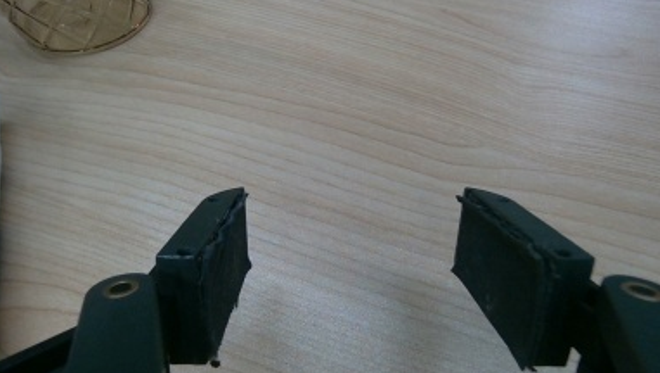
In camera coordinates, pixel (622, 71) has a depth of 19.2 cm.
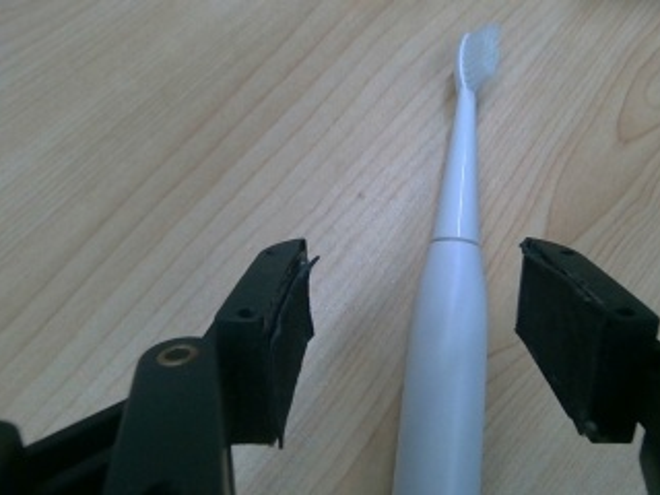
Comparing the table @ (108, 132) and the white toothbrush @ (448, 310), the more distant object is the table.
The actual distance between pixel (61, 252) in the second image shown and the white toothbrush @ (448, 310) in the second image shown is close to 14.0 cm.
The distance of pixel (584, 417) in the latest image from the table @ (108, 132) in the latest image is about 18.4 cm.
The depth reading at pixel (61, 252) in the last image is 17.2 cm.
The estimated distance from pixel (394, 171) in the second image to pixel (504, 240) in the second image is 4.7 cm.
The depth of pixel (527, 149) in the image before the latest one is 16.3 cm.
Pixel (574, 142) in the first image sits 16.6 cm from the camera.
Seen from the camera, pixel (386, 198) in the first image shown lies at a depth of 14.8 cm.
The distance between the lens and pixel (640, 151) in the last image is 15.9 cm.
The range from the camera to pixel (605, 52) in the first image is 20.0 cm.
